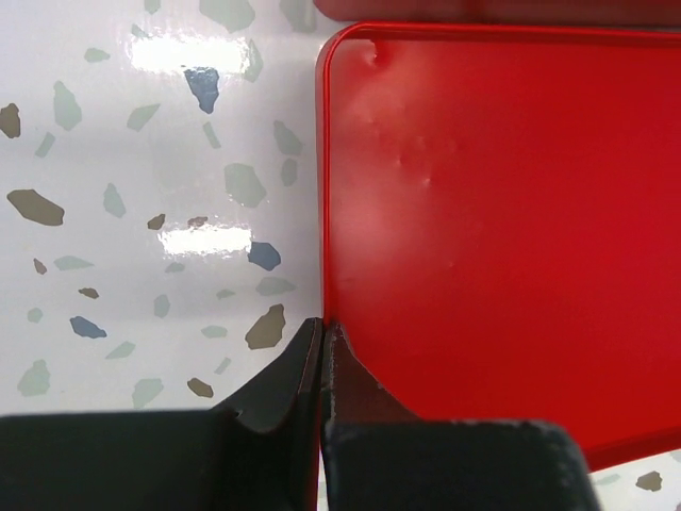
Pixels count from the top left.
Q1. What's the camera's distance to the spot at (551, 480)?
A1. 3.0 cm

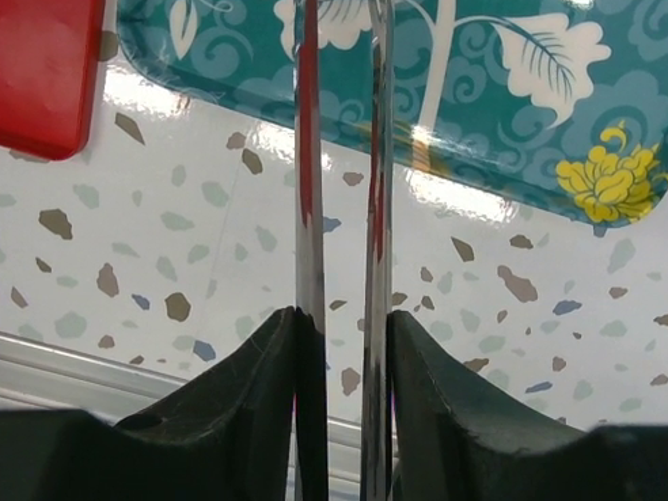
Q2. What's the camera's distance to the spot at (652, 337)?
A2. 30.8 cm

